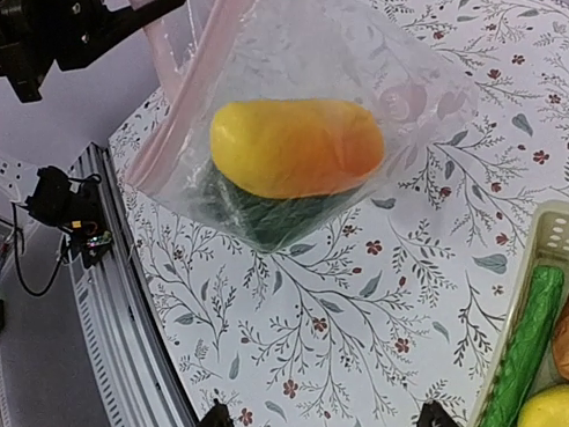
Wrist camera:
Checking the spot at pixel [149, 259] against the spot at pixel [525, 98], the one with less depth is the spot at pixel [525, 98].
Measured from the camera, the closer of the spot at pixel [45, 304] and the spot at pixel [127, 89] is the spot at pixel [45, 304].
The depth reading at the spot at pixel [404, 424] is 30.8cm.
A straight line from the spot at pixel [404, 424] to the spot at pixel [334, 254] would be 18.8cm long.
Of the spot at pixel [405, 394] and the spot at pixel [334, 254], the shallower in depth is the spot at pixel [405, 394].
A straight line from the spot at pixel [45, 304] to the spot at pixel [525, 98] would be 84.3cm long.
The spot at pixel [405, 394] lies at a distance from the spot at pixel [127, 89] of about 76.5cm.
